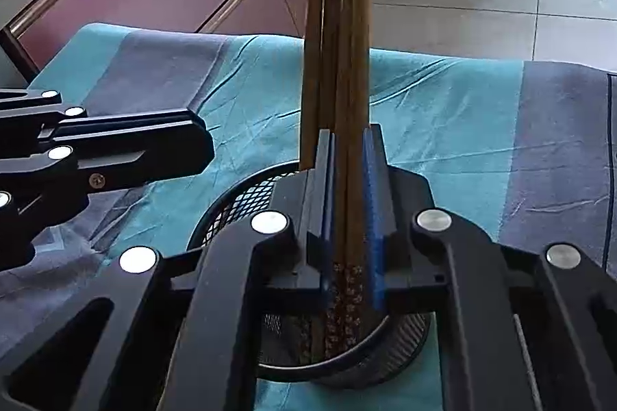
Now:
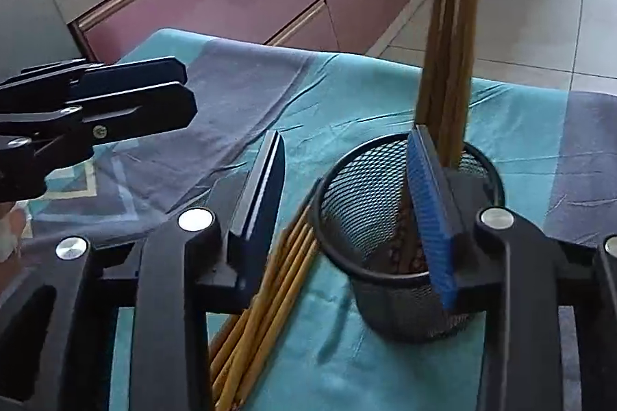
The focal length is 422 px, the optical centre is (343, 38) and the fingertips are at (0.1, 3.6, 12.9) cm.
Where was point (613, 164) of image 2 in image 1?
[582, 155]
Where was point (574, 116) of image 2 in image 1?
[532, 95]
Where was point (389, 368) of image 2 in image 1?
out of view
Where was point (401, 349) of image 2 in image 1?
[335, 396]
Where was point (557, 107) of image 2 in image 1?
[511, 84]
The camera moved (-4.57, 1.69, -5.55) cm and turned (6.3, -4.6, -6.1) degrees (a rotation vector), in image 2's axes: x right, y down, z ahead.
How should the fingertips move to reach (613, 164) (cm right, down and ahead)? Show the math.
Same point in image 1: (582, 155)
Lens distortion: too large to triangulate
Estimated depth ~ 25.2 cm
Right of the camera ~ 19.7 cm
Down from the camera ~ 9.2 cm
From the fingertips = (right, down, depth) - fingertips = (19.7, 9.2, 25.2) - (0.1, 3.6, 12.9) = (19.6, 5.6, 12.3) cm
If I closed now, would that point be between the fingertips? no
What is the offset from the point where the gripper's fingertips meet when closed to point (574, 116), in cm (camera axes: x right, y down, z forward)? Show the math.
Same point in image 1: (532, 95)
Lens distortion: too large to triangulate
Estimated depth ~ 29.8 cm
Right of the camera ~ 18.5 cm
Down from the camera ~ 6.2 cm
From the fingertips = (right, down, depth) - fingertips = (18.5, 6.2, 29.8) - (0.1, 3.6, 12.9) = (18.4, 2.6, 16.9) cm
If I closed now, would that point be between the fingertips? no
